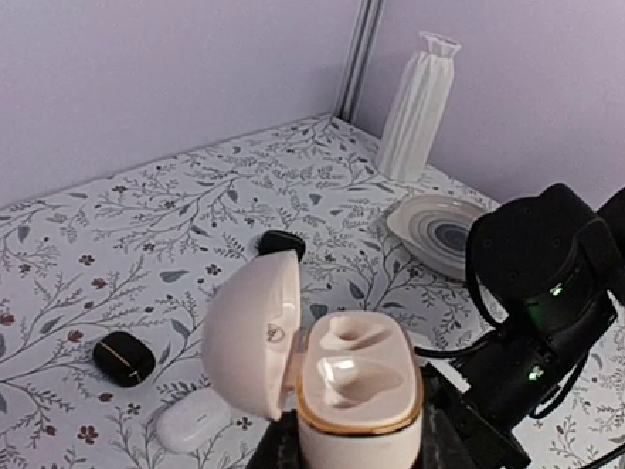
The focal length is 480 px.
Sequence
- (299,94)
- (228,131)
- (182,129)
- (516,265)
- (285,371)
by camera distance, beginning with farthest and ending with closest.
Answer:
(299,94)
(228,131)
(182,129)
(516,265)
(285,371)

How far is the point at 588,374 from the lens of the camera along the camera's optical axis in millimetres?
485

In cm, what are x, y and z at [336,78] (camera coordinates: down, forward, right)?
(-31.0, 92.8, 4.6)

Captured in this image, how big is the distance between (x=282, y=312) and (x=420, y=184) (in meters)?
0.734

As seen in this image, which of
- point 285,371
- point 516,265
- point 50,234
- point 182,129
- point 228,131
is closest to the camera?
point 285,371

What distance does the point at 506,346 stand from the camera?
0.275m

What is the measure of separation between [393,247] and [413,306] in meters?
0.110

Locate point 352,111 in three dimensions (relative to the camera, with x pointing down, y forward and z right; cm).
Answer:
(-25.7, 98.3, 8.2)

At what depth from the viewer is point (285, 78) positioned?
809mm

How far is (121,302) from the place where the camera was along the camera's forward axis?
0.457 m

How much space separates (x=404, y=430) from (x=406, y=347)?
0.057 ft

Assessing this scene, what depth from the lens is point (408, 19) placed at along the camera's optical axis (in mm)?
831

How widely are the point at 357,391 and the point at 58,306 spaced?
43.8cm

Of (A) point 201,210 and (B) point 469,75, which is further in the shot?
(B) point 469,75

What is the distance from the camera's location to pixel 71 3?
0.456 m

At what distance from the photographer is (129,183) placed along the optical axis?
0.626m

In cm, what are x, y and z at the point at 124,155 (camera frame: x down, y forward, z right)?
(-10.6, 63.5, -26.4)

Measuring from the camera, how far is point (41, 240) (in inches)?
19.54

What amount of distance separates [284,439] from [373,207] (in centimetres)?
63.5

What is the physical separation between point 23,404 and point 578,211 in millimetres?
424

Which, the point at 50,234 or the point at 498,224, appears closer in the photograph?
the point at 498,224

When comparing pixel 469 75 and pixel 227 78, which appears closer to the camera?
pixel 227 78

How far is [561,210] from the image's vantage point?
224mm
